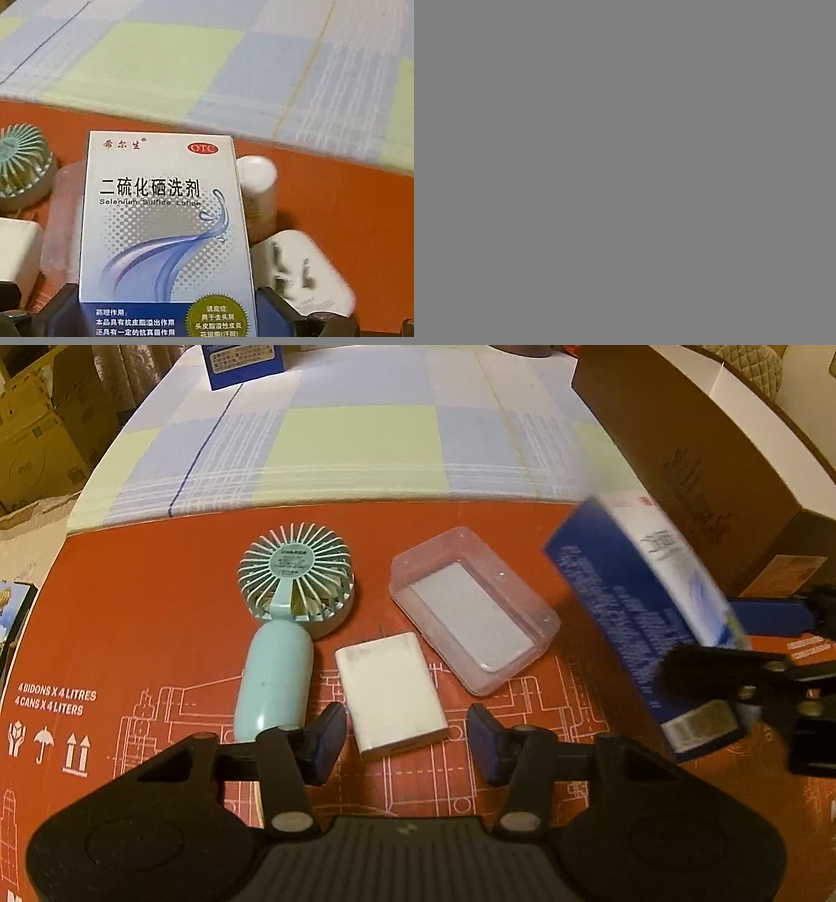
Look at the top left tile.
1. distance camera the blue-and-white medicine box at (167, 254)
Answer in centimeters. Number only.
13.1
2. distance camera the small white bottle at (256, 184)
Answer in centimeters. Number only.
22.6
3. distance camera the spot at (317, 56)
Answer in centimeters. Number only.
36.7
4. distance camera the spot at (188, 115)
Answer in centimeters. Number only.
33.8
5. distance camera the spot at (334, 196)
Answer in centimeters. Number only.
26.9
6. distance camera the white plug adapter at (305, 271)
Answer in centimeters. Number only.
20.6
